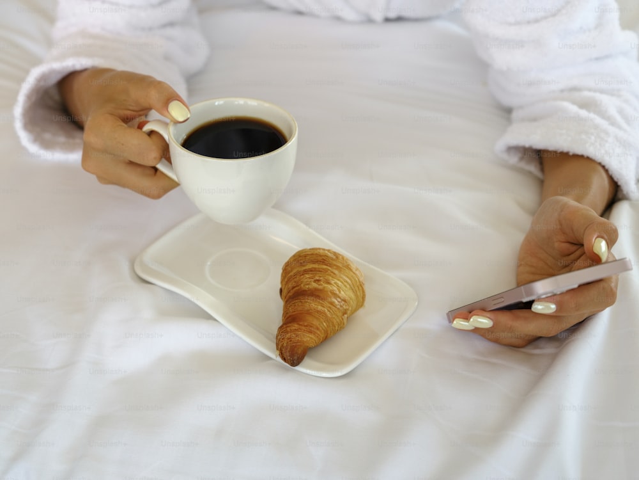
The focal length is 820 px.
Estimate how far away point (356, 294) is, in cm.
63.0
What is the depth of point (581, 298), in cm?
60.3
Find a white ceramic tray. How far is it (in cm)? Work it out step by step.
Position in the image: (255, 285)
Endpoints: (151, 245), (395, 329)
Apparent span = sqrt((395 - 151)^2 + (329 - 245)^2) = 258 px
Real span ≈ 21.0 cm
Distance = focal length * real span / apparent span = 820 * 21.0 / 258 = 66.7 cm
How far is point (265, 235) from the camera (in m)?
0.709
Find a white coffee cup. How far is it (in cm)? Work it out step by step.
Position in the image: (229, 175)
Endpoints: (142, 128), (291, 175)
Apparent span = sqrt((291 - 142)^2 + (175 - 128)^2) = 156 px
Real span ≈ 11.8 cm
Distance = focal length * real span / apparent span = 820 * 11.8 / 156 = 62.0 cm
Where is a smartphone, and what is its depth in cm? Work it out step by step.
Position in the image: (544, 288)
Endpoints: (447, 316), (631, 262)
Apparent span = sqrt((631 - 447)^2 + (316 - 262)^2) = 192 px
Real span ≈ 13.4 cm
Distance = focal length * real span / apparent span = 820 * 13.4 / 192 = 57.2 cm
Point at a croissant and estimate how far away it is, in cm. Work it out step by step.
Position in the image: (316, 300)
Endpoints: (287, 363), (338, 254)
Apparent span = sqrt((338 - 287)^2 + (363 - 254)^2) = 120 px
Real span ≈ 9.1 cm
Distance = focal length * real span / apparent span = 820 * 9.1 / 120 = 62.2 cm
